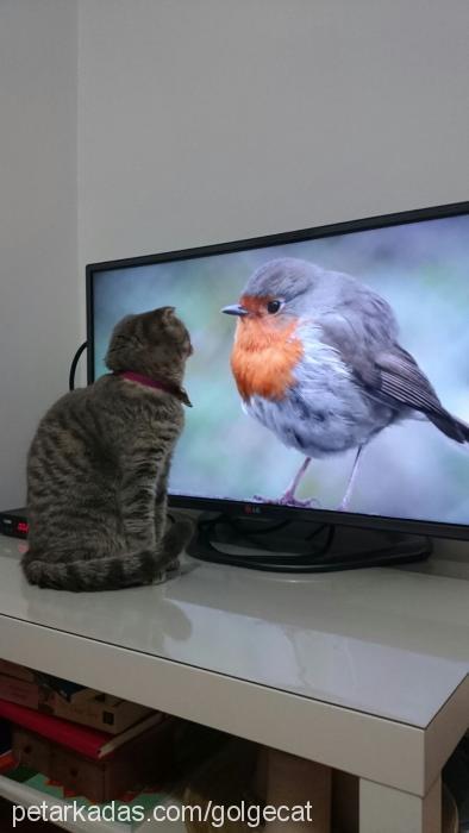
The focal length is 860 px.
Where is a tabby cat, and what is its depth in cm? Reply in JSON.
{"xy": [111, 467], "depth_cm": 105.8}
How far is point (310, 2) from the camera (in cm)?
128.0
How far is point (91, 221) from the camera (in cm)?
155.8
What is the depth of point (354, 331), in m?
1.098
